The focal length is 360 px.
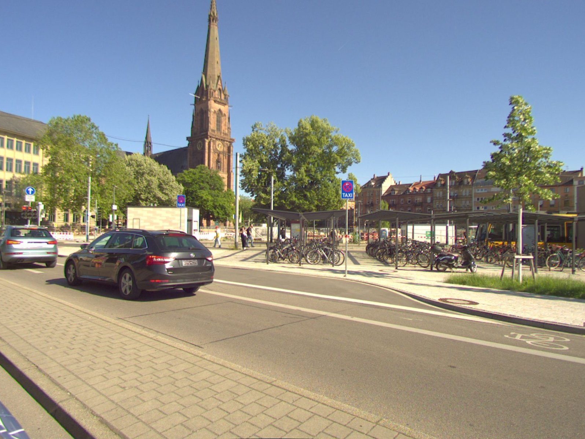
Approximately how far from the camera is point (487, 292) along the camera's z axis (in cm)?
985

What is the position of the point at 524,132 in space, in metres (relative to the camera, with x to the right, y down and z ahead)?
(7.17, -2.62, 11.65)

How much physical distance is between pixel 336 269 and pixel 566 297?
26.5ft

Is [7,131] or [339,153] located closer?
[339,153]

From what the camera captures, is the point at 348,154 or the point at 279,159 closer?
the point at 348,154

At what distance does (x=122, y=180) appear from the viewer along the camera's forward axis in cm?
6376

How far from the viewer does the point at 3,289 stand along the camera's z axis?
768 centimetres

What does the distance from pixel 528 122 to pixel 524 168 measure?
1.54 m

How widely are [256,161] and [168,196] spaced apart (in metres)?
22.9

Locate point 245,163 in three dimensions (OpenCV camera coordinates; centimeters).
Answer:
(-797, -910, 6109)

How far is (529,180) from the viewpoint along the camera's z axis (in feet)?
35.4

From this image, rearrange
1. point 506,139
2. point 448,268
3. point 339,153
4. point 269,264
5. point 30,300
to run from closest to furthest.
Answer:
point 30,300 → point 506,139 → point 448,268 → point 269,264 → point 339,153

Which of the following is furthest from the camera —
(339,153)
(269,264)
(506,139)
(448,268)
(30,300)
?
(339,153)

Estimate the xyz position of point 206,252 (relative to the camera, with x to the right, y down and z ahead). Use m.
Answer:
(-1.82, 0.69, 7.64)

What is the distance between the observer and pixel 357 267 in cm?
1704

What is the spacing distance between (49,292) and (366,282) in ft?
27.3

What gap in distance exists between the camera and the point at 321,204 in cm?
5816

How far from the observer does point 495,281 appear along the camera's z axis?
11.6 m

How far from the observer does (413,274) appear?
1476 centimetres

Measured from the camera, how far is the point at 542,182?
1199 cm

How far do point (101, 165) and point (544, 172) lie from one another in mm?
63375

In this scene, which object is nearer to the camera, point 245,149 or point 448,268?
point 448,268

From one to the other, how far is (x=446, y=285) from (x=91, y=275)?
9914 millimetres
